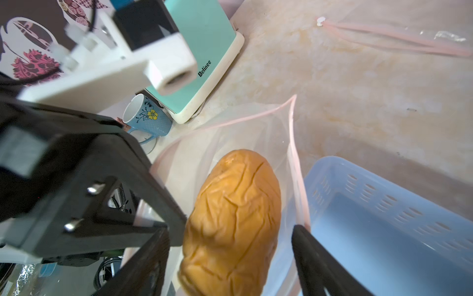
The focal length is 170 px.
**Question:** As seen in the picture, which way should the gripper move horizontally to make room between itself and the blue basket located at 401,243?
**Answer:** left

**Question:** Looking at the image, is the blue mug to the left or to the right of the gripper's fingertips?
**Answer:** left

**Question:** Does a forward move of 100 mm take the gripper's fingertips past the blue mug?
**Answer:** nope

**Question:** From the camera's point of view, does the blue basket located at 401,243 need to move closer or farther to get to the blue mug?
**Answer:** farther

**Question:** On the screen, to get to the blue basket located at 401,243, which vertical direction does the blue mug need to take?
**Answer:** down

